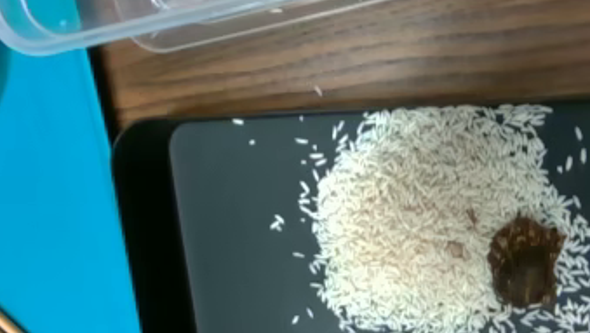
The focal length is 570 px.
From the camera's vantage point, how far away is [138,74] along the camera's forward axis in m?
0.30

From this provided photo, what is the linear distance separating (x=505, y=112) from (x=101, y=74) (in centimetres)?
20.6

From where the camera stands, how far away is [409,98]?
0.877 ft

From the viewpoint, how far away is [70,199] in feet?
1.07

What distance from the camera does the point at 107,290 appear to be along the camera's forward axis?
337 millimetres

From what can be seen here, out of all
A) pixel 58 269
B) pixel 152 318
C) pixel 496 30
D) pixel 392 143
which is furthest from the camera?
pixel 58 269

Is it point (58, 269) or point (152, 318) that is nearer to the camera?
point (152, 318)

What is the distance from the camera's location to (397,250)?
11.03 inches

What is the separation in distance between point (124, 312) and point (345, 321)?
0.14m

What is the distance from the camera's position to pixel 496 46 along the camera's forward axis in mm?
252

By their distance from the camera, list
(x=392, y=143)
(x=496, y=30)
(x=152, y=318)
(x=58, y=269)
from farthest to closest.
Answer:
1. (x=58, y=269)
2. (x=152, y=318)
3. (x=392, y=143)
4. (x=496, y=30)

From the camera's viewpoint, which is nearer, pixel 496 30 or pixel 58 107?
pixel 496 30

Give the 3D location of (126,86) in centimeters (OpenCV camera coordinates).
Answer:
(-8.9, -4.2, 30.2)

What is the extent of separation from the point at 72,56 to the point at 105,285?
0.13m

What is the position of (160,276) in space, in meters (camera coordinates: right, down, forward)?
(-0.072, 0.059, 0.303)

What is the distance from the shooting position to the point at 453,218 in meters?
0.27

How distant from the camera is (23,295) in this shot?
13.93 inches

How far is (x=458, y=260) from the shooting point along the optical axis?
27.5 cm

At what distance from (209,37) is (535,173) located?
0.17 metres

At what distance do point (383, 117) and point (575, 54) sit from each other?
0.286 feet

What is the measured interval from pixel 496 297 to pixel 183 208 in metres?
0.17

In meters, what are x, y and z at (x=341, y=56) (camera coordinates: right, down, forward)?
(0.022, -0.052, 0.270)

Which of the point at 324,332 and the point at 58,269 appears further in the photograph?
the point at 58,269
